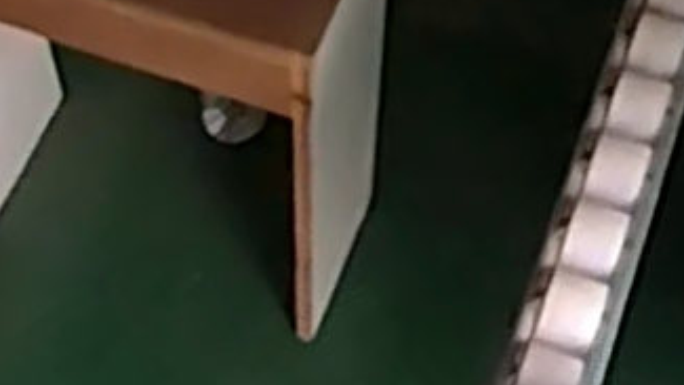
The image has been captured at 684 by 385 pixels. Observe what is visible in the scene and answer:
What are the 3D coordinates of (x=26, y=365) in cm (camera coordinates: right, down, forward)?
(-38.5, 21.1, 176.3)

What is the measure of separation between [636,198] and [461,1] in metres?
1.410

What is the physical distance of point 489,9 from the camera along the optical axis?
2080 millimetres

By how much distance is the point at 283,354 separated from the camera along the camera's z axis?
1.745m

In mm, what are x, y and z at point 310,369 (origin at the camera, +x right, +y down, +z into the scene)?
(-38, 208, 1732)

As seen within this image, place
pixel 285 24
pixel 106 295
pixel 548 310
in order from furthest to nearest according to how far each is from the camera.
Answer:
pixel 106 295
pixel 285 24
pixel 548 310

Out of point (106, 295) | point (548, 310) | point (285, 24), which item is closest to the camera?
point (548, 310)

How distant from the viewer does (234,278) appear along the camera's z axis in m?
1.803

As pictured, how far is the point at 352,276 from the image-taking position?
5.945 ft

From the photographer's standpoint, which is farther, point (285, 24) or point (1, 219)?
point (1, 219)

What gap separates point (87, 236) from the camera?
184.3 centimetres

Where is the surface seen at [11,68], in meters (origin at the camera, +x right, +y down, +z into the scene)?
(-0.394, -0.147, 1.704)

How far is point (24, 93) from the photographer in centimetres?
176.6

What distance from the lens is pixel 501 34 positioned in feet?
6.846

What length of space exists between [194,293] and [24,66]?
0.349 m

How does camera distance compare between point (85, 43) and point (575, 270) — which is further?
point (85, 43)

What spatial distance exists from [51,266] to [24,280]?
3.9 cm

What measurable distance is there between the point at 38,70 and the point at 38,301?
0.952 feet

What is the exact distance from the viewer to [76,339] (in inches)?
69.97

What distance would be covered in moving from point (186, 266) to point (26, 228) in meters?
0.215

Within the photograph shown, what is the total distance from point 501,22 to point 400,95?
182 millimetres

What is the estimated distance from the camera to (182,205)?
184.6 centimetres

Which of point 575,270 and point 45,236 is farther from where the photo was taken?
point 45,236
